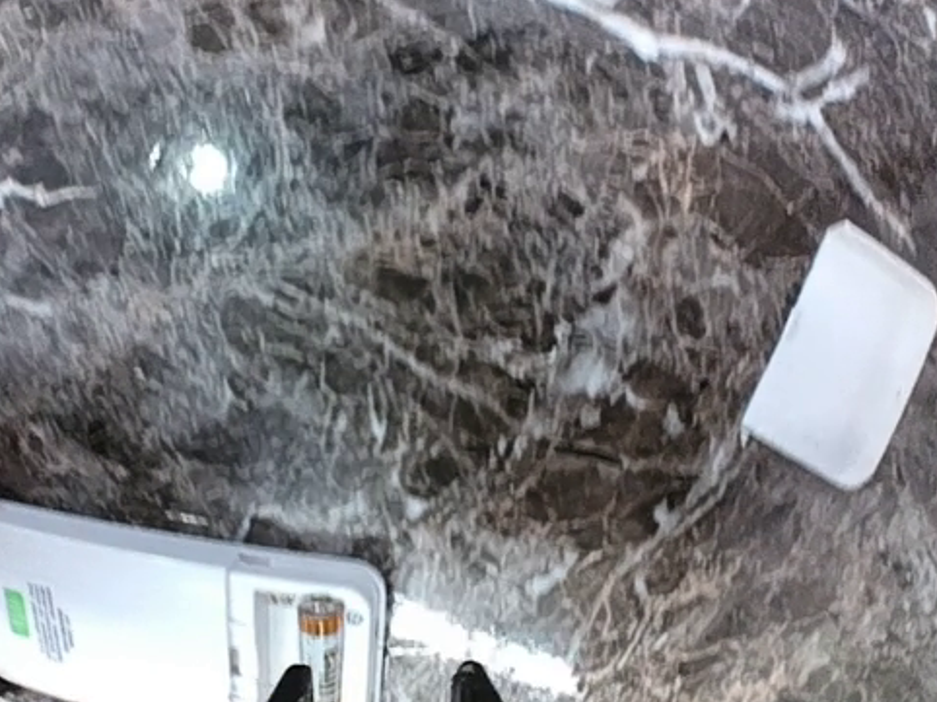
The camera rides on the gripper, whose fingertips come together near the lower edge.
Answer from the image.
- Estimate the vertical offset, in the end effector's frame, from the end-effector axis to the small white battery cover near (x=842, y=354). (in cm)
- 3.0 centimeters up.
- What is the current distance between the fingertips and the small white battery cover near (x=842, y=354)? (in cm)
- 12.8 centimeters.
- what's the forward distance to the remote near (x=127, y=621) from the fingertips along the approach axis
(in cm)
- 4.6 centimeters.
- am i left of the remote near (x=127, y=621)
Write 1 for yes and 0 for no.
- 0
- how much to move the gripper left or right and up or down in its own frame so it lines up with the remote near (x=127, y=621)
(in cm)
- 6.5 centimeters left, then 4.0 centimeters down.
